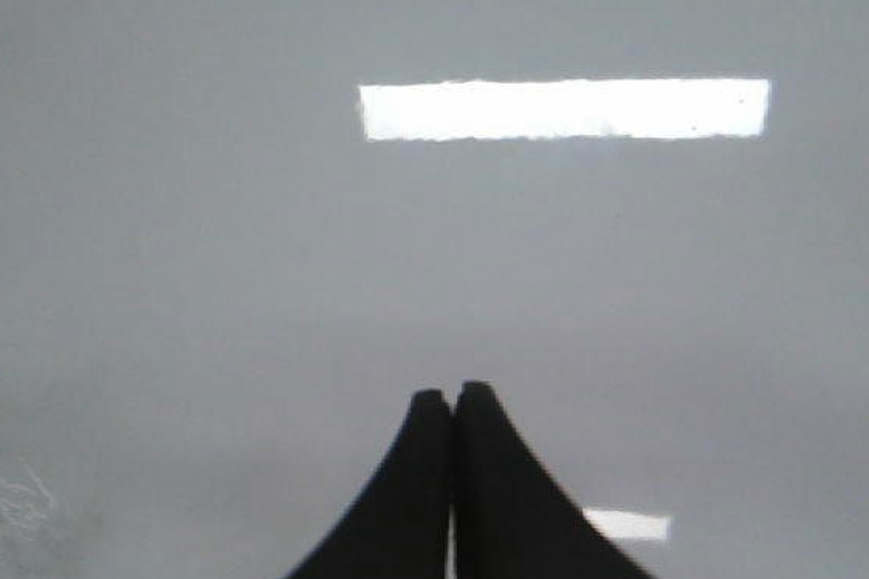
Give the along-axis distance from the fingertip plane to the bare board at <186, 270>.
approx. 0.244 m
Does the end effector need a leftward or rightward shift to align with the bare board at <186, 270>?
left
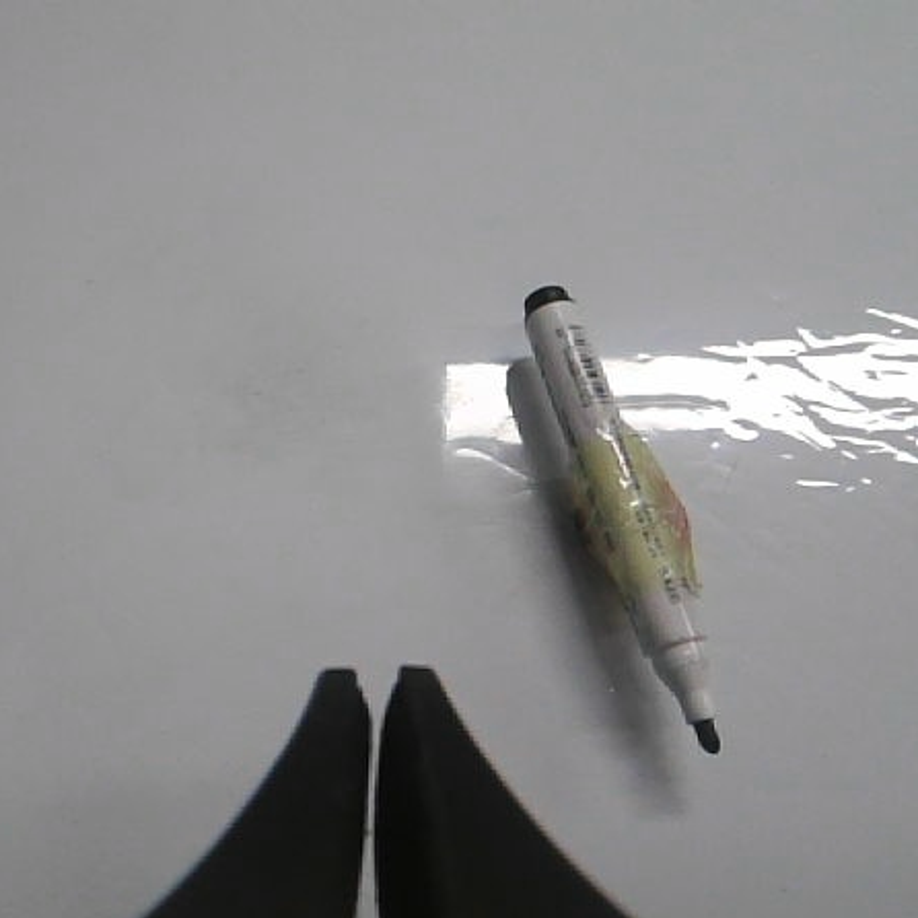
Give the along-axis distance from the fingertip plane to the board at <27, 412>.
approx. 0.190 m
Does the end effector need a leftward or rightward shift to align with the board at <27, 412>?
left
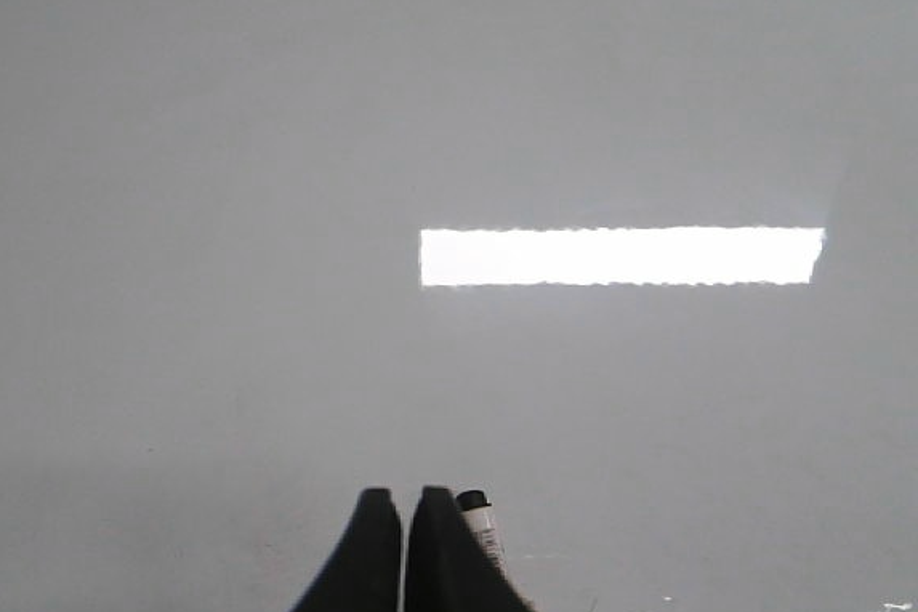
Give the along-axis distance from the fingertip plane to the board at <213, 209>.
approx. 0.286 m
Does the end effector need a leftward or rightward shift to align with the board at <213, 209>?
left
